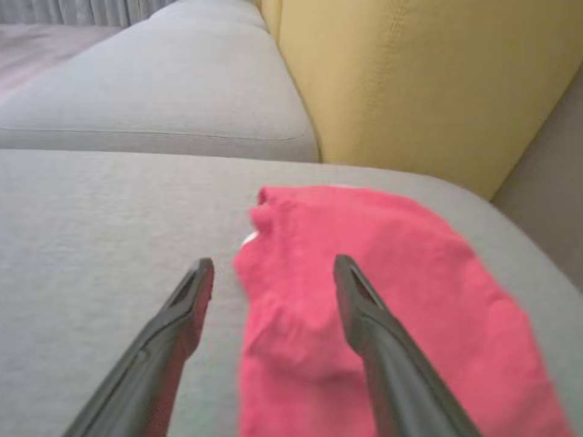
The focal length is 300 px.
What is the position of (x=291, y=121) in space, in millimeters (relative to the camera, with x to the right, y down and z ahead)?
(0, -172, 548)

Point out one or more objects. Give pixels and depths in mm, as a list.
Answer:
- garment (415, 303): 159 mm

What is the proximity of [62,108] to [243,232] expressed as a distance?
0.436 metres

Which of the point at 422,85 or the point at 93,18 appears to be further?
the point at 93,18

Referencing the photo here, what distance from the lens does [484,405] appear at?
0.126 meters

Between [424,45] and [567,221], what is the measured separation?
0.329m

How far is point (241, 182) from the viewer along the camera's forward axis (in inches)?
11.62

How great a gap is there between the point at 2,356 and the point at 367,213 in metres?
0.211

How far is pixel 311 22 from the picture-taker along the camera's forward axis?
72.6 cm

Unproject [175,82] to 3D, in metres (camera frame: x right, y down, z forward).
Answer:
(-0.213, -0.249, 0.555)

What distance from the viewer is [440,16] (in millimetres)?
374

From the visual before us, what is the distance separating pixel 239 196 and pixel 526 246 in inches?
11.25

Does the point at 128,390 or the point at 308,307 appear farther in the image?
the point at 308,307

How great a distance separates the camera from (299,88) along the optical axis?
78.9 centimetres

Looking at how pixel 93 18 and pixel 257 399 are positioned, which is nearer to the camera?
pixel 257 399

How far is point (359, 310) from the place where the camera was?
0.084 meters

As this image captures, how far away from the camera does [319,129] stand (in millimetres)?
584

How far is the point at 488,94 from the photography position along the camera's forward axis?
431 millimetres
